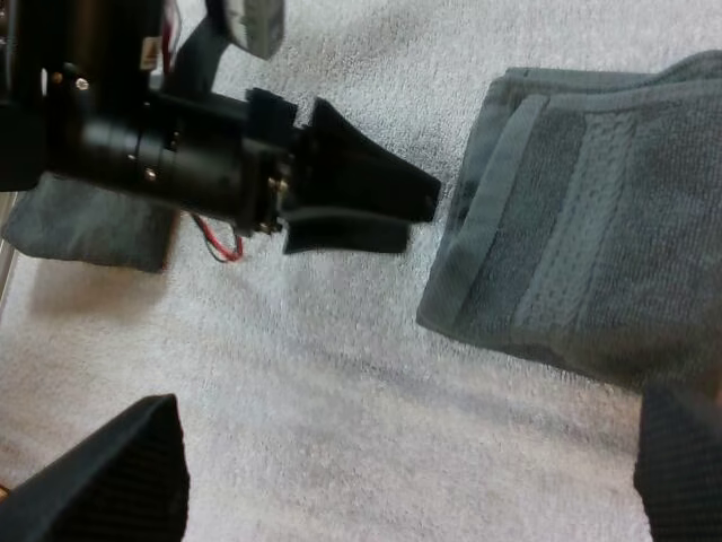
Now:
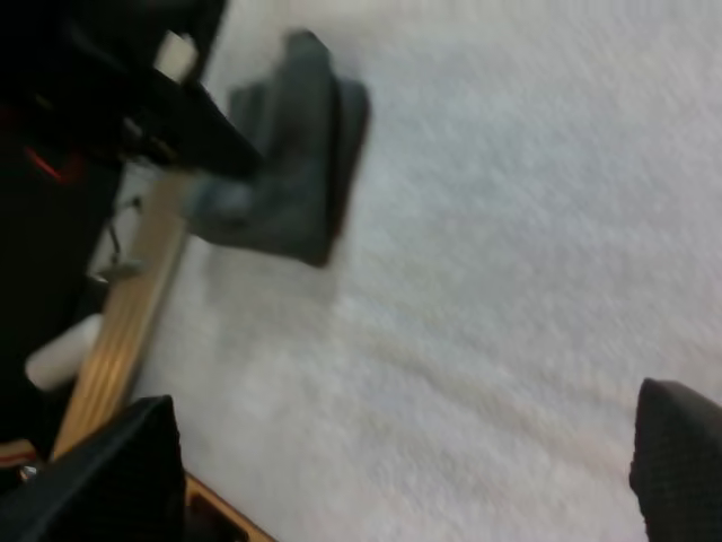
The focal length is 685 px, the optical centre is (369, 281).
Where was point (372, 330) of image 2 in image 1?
[218, 330]
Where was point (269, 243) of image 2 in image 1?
[98, 252]
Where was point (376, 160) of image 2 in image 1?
hidden
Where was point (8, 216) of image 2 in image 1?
out of view
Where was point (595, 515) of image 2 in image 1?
[444, 480]
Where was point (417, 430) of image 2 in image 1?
[271, 425]
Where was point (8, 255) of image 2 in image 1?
out of view
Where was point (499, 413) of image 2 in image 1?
[348, 396]
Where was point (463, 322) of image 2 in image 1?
[306, 311]
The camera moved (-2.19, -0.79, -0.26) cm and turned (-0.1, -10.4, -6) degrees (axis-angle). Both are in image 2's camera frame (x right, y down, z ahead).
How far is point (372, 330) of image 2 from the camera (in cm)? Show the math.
Match in image 1: (218, 330)
Lens distortion: small
Without the rotation = (218, 330) rotated by (0.1, 10.4, 6) degrees = (340, 318)
Parallax in x = 340 - 372 = -32 px
Pixels from centre = 340 - 369 = -29 px
Depth = (focal length * move right - pixels from centre * move ahead) / parallax = (685 * (-2.19) - (-29) * (-0.26)) / (-32) = (-1500.15 - 7.54) / (-32) = -1507.69 / (-32) = 47.1 cm
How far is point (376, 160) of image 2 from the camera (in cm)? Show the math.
Match in image 1: hidden, so can't triangulate
Depth by eye ~ 52.5 cm
